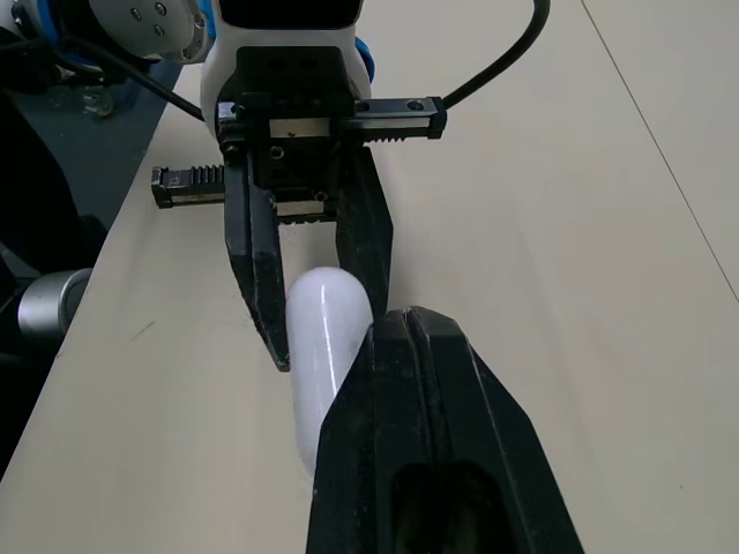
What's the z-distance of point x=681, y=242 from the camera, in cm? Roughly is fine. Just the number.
28
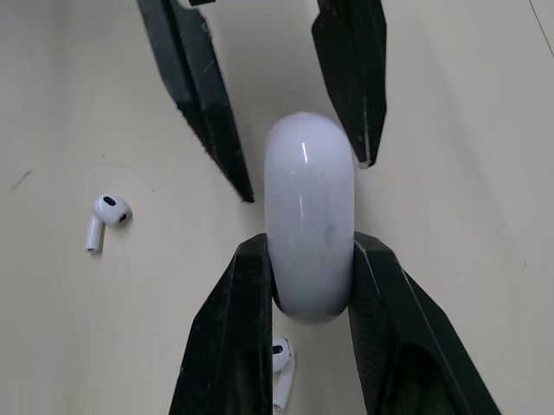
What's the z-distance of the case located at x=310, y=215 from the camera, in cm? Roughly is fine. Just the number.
7
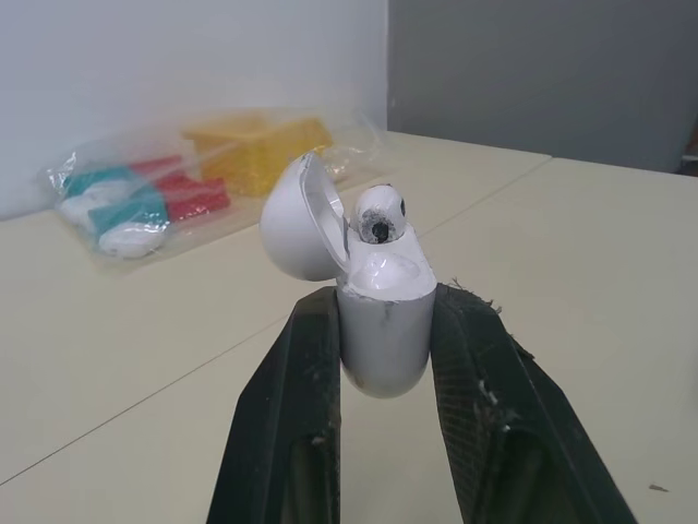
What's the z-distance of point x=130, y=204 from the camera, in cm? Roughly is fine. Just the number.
41
